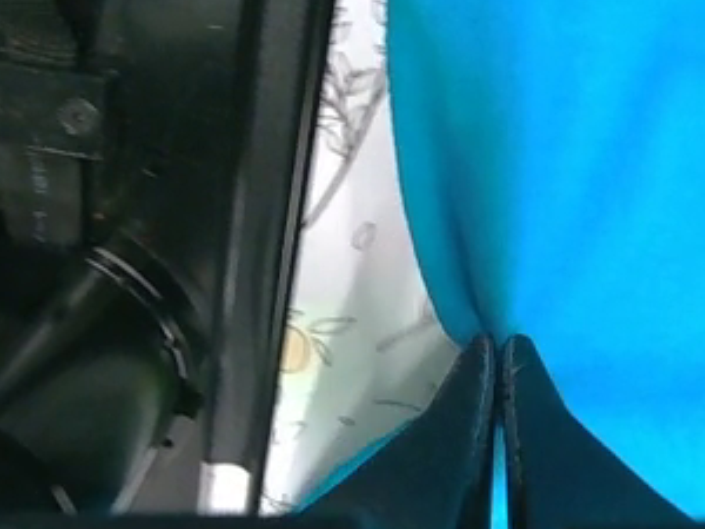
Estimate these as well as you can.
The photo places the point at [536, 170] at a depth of 6.2 inches.
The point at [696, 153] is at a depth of 6.1 inches.
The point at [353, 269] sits 8.1 inches from the camera.
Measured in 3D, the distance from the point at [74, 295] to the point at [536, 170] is 3.7 inches.
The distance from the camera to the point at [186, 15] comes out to 7.3 inches.
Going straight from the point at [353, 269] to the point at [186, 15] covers 2.5 inches.
